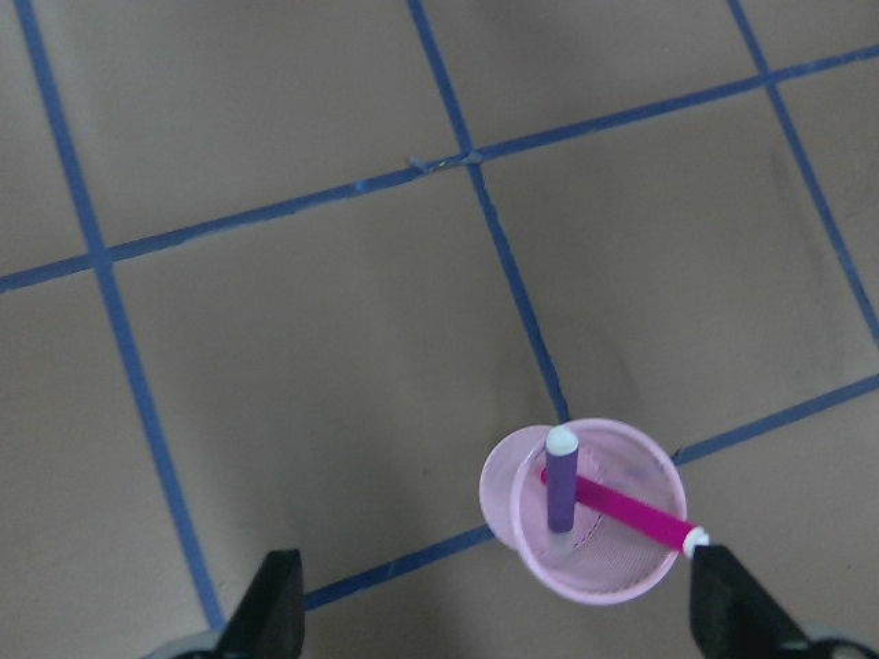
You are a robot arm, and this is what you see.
Are the gripper fingertips closer than 10 cm to the cup near (604,575)? No
